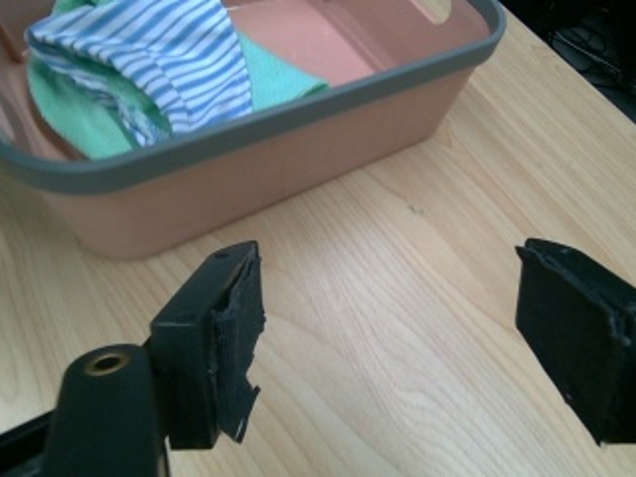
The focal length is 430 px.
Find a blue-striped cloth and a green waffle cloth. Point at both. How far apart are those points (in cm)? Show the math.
Blue-striped cloth: pixel (161, 44), depth ≈ 26.7 cm
Green waffle cloth: pixel (84, 124), depth ≈ 25.1 cm
Difference in the image plane ≈ 6.6 cm
Depth difference = 26.7 - 25.1 = 1.6 cm
Total distance = √(difference in the image plane² + depth difference²) = √(6.6² + 1.6²) = 6.8 cm
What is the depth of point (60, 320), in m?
0.207
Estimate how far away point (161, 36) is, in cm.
26.6
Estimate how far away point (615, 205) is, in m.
0.330
